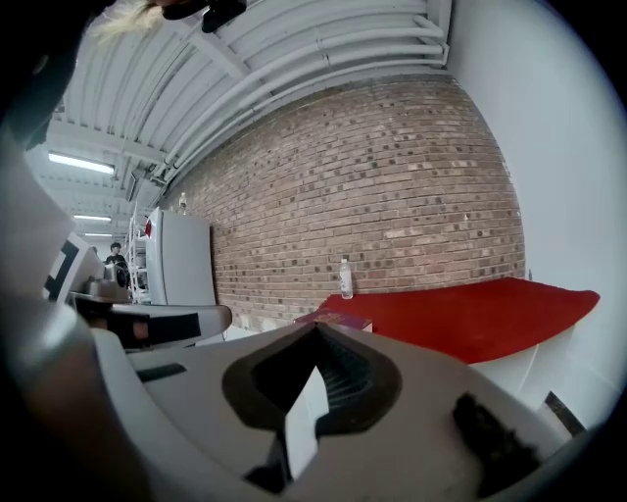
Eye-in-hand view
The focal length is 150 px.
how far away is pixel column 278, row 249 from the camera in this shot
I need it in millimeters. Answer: roughly 1121 mm
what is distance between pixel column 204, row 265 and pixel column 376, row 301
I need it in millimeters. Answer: roughly 1552 mm
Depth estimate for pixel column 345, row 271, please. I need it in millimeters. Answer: roughly 811 mm
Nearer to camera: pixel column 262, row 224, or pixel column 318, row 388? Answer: pixel column 318, row 388
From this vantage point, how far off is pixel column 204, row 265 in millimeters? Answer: roughly 1275 mm
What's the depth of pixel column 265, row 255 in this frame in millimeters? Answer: roughly 1164 mm
